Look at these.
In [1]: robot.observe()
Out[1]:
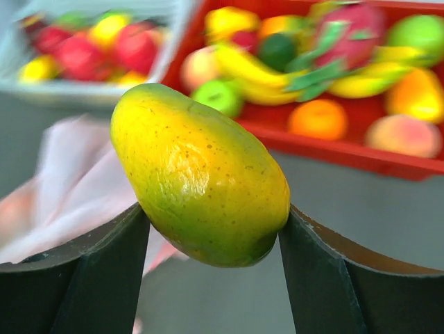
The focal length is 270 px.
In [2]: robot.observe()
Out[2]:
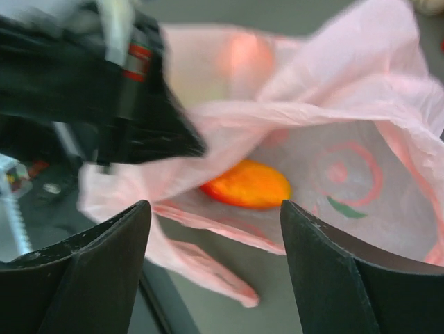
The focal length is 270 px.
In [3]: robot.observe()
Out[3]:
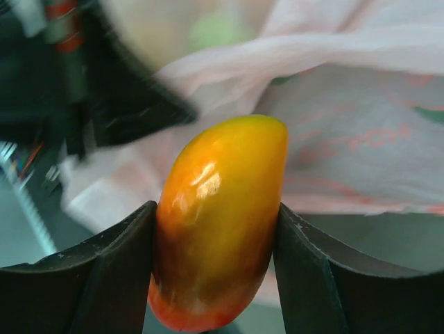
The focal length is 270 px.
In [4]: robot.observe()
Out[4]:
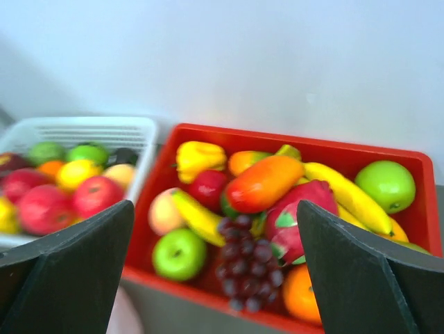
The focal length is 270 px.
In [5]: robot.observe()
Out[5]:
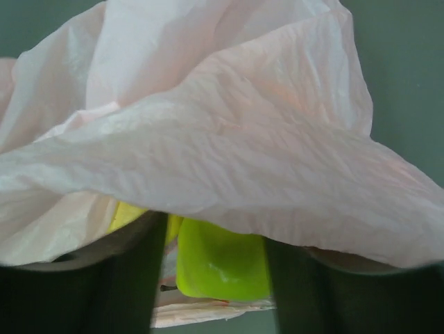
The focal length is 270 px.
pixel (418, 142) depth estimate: 8 in.
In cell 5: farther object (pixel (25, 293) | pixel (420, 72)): Pixel (420, 72).
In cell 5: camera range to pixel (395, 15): 8 in.
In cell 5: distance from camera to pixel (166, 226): 5 in.
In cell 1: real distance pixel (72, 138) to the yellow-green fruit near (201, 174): 14 in.
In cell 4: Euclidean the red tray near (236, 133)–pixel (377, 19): 10 in.
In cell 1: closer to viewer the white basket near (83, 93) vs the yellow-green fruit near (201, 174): The yellow-green fruit.
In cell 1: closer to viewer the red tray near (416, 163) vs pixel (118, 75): The red tray near (416, 163).
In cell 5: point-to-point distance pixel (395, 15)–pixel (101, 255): 11 in.
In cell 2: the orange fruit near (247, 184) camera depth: 11 in.
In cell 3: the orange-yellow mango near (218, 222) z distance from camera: 4 in.
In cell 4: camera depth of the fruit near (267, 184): 13 in.
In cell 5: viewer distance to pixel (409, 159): 8 in.
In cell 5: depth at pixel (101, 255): 3 in.
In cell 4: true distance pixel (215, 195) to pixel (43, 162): 15 in.
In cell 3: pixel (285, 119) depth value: 10 in.
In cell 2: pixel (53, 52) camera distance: 6 in.
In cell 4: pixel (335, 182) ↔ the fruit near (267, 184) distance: 5 in.
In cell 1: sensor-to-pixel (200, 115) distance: 4 in.
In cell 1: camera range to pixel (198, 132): 4 in.
